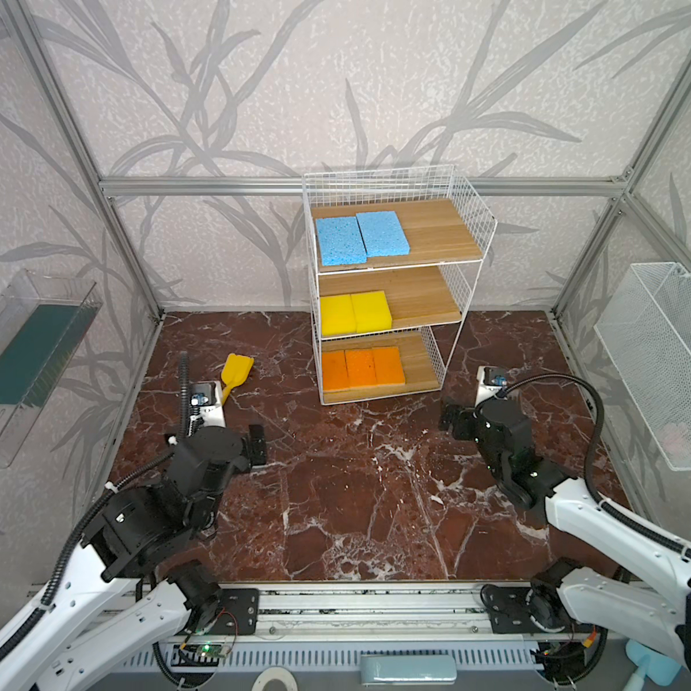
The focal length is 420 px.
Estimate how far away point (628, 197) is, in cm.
95.8
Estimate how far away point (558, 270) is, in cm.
119.5
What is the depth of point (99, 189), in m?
0.95
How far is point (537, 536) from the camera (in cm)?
84.1
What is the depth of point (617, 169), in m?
0.96
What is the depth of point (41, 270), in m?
0.82
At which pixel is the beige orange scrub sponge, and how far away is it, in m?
(341, 368), 1.068 m
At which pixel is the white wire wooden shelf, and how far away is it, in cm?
(397, 254), 74.4 cm
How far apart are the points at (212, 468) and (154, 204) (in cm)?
78.6
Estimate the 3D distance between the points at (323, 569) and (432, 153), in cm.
88.9
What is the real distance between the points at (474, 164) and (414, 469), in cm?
69.5
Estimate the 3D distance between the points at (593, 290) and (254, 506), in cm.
102.1
